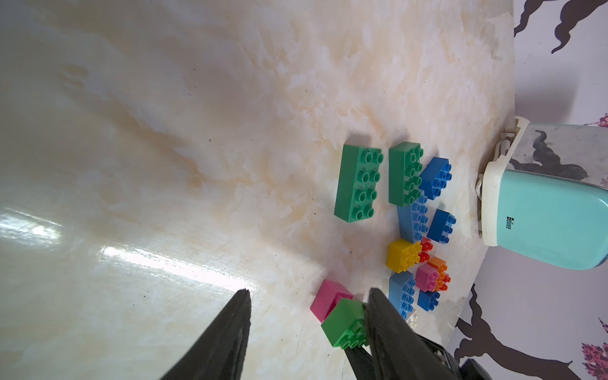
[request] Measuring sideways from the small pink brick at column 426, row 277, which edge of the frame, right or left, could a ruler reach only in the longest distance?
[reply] left
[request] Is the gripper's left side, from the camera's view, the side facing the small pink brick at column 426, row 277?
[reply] no
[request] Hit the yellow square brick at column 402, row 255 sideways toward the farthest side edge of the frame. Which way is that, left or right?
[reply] left
